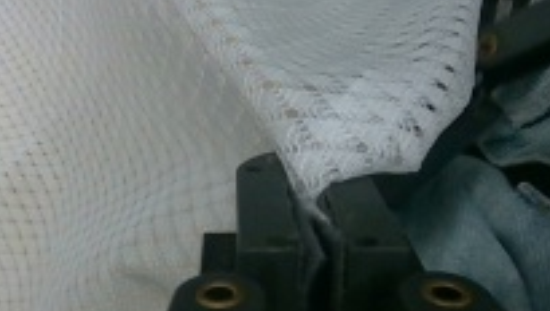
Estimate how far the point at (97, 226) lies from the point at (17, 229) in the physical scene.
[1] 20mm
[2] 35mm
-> [2] 35mm
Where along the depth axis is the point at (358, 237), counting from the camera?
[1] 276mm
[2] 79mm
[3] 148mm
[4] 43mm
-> [2] 79mm
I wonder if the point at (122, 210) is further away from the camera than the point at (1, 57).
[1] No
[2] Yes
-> [1] No
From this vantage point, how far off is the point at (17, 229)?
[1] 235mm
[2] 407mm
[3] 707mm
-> [1] 235mm
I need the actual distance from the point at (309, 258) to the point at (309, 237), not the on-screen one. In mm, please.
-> 5mm
